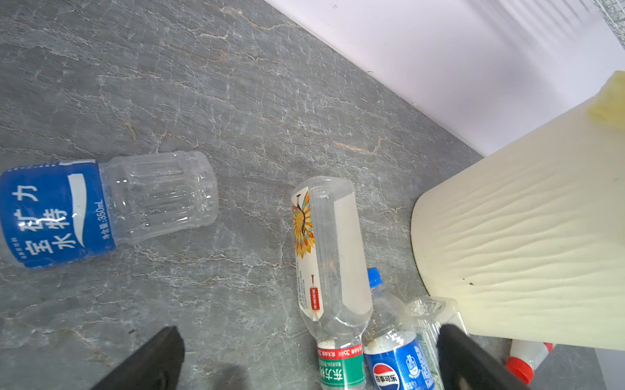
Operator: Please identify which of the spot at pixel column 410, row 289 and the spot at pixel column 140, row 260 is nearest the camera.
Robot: spot at pixel column 140, row 260
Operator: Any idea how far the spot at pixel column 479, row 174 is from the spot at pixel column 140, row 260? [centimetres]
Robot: 38.6
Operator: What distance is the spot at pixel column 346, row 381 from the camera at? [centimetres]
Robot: 22.3
